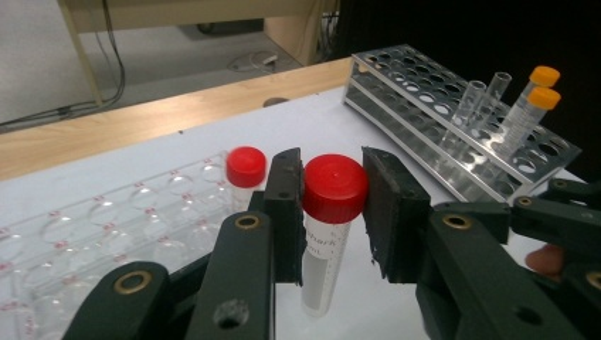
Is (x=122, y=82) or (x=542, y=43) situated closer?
(x=542, y=43)

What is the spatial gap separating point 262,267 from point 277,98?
0.427 metres

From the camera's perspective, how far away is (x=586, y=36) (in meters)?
0.710

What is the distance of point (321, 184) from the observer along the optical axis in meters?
0.098

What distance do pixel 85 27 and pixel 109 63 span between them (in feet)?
1.784

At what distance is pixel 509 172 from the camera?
0.899ft

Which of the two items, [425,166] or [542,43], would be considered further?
[542,43]

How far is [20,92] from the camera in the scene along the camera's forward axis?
1.424 meters

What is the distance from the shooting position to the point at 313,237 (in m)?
0.107

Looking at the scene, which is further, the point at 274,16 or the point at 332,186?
the point at 274,16

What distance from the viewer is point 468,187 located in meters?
0.322

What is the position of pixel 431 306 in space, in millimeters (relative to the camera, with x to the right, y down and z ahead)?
(31, 32, 72)

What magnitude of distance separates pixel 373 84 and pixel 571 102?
67.9 cm

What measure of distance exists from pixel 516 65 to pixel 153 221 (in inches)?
40.48

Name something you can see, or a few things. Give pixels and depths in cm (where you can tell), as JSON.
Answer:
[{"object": "red-capped tube", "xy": [335, 187], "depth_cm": 9.8}, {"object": "clear plastic rack", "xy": [107, 234]}]

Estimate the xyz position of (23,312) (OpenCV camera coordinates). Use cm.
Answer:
(-13.3, 6.8, 14.7)

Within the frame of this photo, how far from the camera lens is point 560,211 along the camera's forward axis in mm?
145

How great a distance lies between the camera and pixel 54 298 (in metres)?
0.153
